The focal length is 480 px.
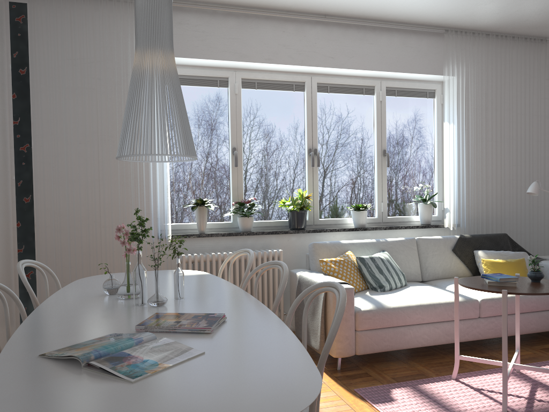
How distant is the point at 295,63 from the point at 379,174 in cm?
141

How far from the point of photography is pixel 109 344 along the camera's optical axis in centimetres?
138

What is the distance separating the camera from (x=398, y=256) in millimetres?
4272

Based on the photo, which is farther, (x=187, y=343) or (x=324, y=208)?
(x=324, y=208)

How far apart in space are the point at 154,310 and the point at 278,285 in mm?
2351

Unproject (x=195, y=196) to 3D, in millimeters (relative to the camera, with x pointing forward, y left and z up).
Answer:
(4379, 723, 163)

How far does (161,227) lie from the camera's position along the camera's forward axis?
156 inches

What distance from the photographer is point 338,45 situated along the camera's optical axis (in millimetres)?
4481

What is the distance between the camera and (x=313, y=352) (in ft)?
12.4

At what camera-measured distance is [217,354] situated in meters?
1.37

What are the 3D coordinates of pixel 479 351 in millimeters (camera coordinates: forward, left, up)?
(3735, -1611, -1074)

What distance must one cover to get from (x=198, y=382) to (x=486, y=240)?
4107 millimetres

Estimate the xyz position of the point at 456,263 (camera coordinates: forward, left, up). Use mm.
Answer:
(4427, -1695, -454)

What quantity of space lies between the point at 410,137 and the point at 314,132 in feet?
3.64

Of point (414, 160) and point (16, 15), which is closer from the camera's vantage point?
point (16, 15)

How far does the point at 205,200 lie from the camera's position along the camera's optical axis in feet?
13.6

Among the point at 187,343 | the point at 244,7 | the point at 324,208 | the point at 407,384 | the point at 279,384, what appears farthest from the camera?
the point at 324,208

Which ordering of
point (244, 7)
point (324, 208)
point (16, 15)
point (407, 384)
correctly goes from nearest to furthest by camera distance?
point (407, 384), point (16, 15), point (244, 7), point (324, 208)

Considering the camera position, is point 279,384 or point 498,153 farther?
point 498,153

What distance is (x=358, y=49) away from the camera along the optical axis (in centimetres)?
454

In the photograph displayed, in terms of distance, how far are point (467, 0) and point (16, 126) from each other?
12.8 ft

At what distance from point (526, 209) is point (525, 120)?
938 mm

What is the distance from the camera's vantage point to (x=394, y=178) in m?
4.98
